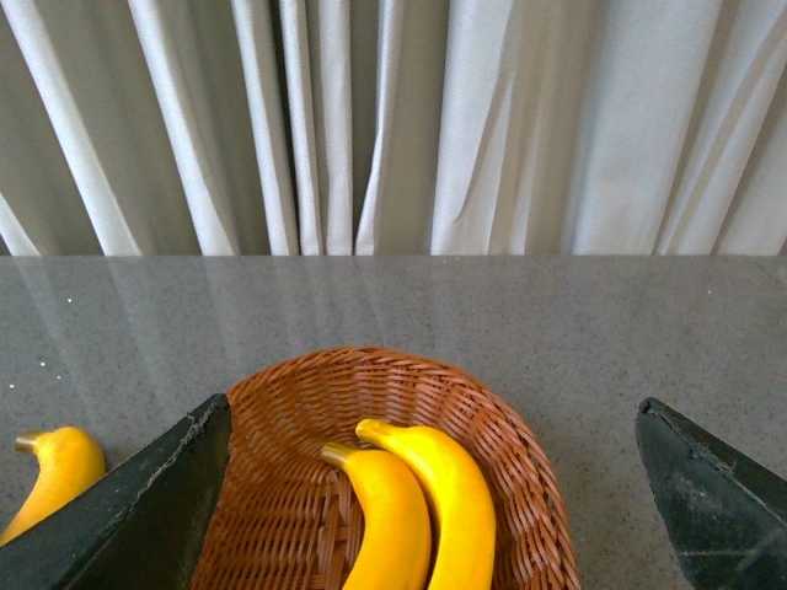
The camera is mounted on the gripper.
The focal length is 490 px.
### Which vertical direction in the image takes the gripper away from the wicker basket located at x=288, y=516, down or up?
[a] up
[b] down
[a] up

### Please say whether the wicker basket located at x=288, y=516 appears left or right of the long banana located at x=451, y=479 in the photo.
[a] right
[b] left
[b] left

